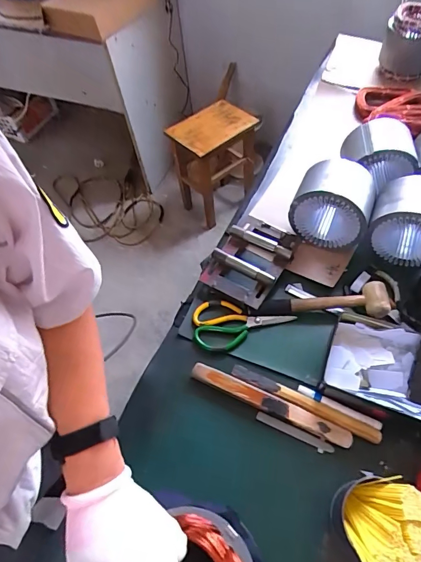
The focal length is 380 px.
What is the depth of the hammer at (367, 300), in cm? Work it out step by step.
Edge pixels: (249, 312), (389, 312)
Actual size across the view ≈ 26.1 cm
Size in pixels = 389 - 249 = 140 px
Distance = focal length · actual size / size in pixels = 380 · 26.1 / 140 = 70.8 cm
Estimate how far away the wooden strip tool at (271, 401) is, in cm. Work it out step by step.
Edge pixels: (192, 368), (352, 443)
Actual size across the view ≈ 29.1 cm
Size in pixels = √((352 - 192)² + (443 - 368)²) = 177 px
Distance = focal length · actual size / size in pixels = 380 · 29.1 / 177 = 62.5 cm
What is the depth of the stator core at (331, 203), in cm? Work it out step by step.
Edge pixels: (332, 158), (332, 249)
Actual size across the view ≈ 18.5 cm
Size in pixels = 249 - 158 = 91 px
Distance = focal length · actual size / size in pixels = 380 · 18.5 / 91 = 77.3 cm
